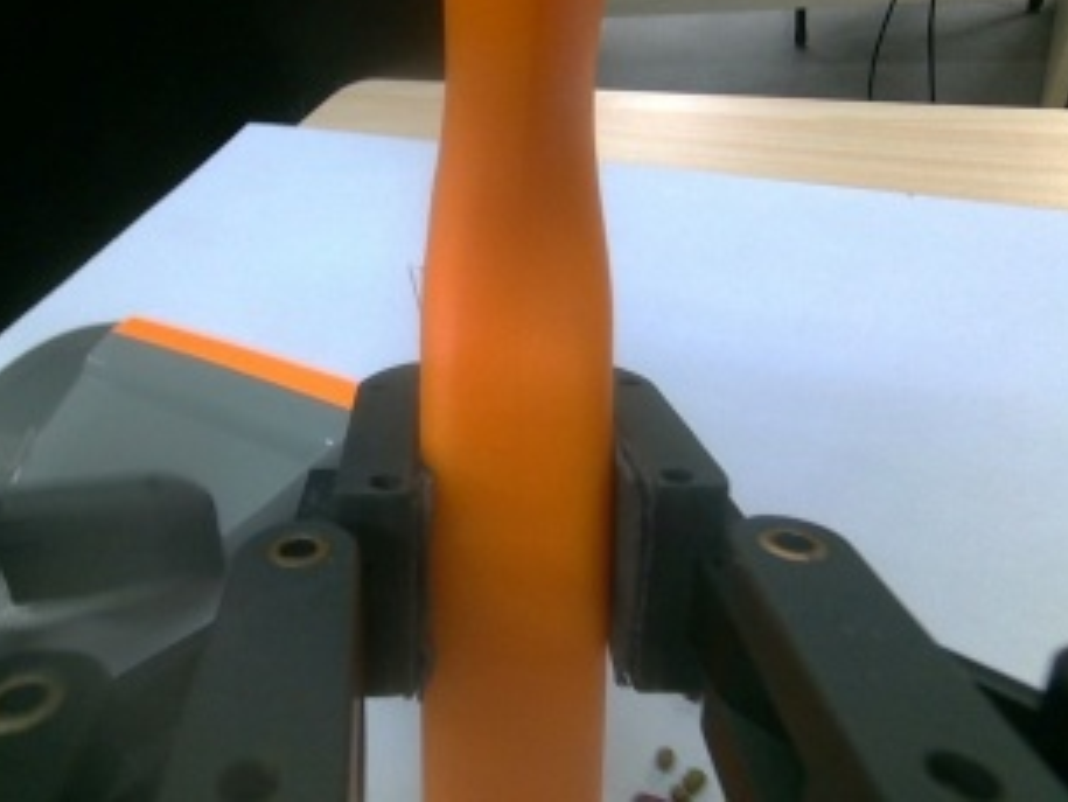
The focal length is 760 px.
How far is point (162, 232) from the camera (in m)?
0.447
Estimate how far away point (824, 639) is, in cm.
5.7
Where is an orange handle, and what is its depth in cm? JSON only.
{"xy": [516, 327], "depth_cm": 8.1}
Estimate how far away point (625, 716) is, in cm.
19.7
